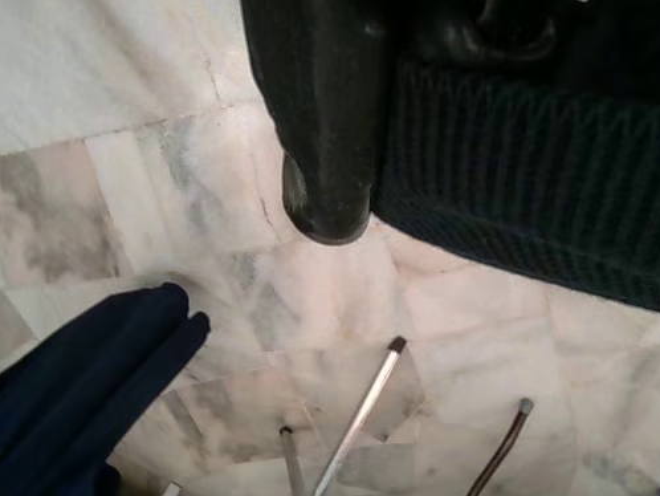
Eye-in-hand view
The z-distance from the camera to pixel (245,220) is 984 mm.
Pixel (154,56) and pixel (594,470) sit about 1199 mm from each other.
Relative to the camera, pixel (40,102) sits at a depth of 955 mm.
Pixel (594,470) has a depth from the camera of 1115 mm.
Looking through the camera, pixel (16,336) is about 1350 mm away.
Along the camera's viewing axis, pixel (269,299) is 1071 mm out.
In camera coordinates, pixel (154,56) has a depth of 859 mm.
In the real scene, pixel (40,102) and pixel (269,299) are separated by 538 mm, point to point.
